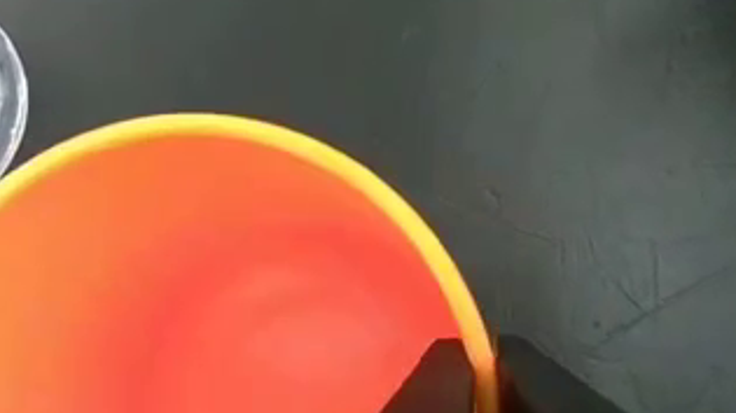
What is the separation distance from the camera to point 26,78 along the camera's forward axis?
217mm

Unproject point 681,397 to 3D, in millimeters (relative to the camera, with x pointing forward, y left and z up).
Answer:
(170, -73, -45)

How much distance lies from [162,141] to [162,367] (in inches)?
2.21

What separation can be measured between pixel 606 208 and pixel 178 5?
12.8 centimetres

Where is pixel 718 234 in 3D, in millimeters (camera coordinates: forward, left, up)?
(177, -84, -7)

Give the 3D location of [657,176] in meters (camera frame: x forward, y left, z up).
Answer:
(0.183, -0.071, 0.007)

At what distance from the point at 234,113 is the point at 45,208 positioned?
9.6 centimetres

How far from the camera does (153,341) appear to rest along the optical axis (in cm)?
14.3

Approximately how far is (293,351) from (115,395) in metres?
0.034

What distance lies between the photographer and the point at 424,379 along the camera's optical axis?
0.288 ft

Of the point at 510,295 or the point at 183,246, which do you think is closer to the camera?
the point at 183,246

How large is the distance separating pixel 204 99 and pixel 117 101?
0.081ft

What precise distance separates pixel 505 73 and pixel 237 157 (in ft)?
0.343

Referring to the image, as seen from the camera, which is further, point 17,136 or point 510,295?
point 17,136

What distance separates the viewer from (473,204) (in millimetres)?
189

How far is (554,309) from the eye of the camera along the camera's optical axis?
18.0 centimetres

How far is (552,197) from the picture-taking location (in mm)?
186

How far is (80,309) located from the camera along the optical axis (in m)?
0.128

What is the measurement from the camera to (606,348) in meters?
0.176

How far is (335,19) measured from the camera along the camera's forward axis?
0.677 ft

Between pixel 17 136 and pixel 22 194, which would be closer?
pixel 22 194

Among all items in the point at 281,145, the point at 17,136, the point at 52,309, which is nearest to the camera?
the point at 281,145

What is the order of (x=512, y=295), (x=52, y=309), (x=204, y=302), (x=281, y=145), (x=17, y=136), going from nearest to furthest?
(x=281, y=145) → (x=52, y=309) → (x=204, y=302) → (x=512, y=295) → (x=17, y=136)
